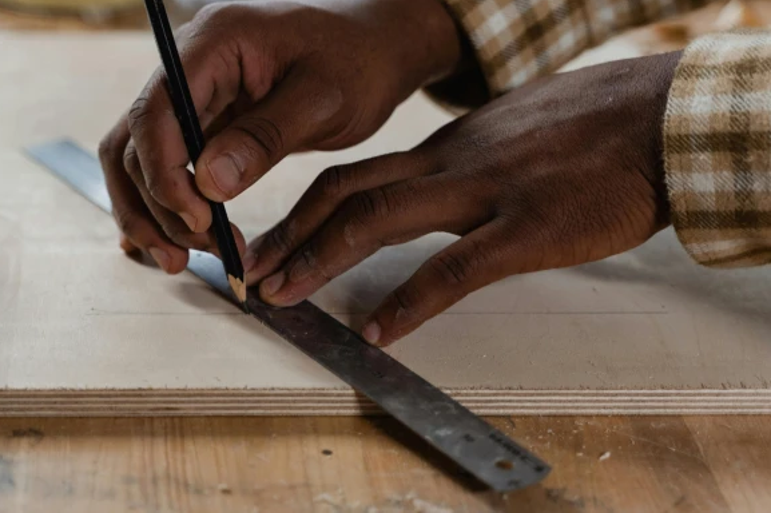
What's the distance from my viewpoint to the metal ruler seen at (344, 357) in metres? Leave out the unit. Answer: 0.722
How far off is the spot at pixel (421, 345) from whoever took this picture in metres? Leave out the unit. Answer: 0.733
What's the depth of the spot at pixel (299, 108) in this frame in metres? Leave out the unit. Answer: 0.781
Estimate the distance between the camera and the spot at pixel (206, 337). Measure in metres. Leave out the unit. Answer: 0.732
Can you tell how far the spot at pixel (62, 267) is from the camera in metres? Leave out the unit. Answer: 0.777
